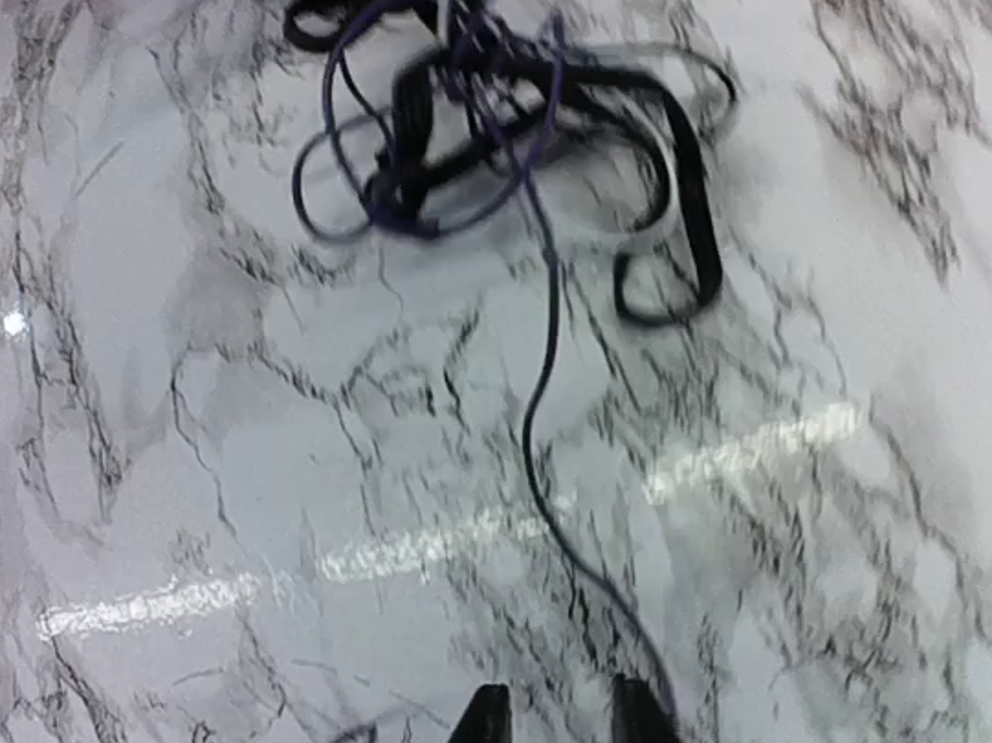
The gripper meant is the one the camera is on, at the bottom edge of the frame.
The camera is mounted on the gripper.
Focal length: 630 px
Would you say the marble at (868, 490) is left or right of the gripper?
Right.
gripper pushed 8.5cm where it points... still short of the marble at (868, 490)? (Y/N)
N.
